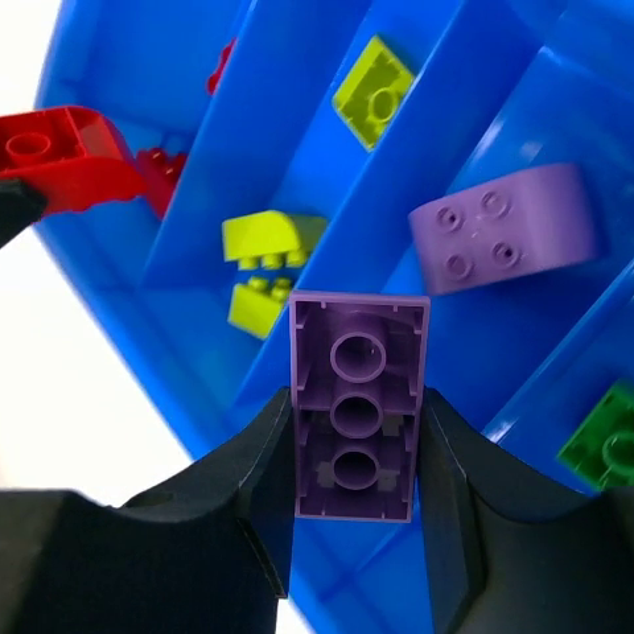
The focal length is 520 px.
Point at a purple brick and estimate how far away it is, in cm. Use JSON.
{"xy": [355, 344], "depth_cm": 12.8}
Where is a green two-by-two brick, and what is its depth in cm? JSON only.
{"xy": [629, 443], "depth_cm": 16.6}
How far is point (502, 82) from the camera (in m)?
0.19
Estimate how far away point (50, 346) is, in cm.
43.7
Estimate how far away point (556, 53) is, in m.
0.18
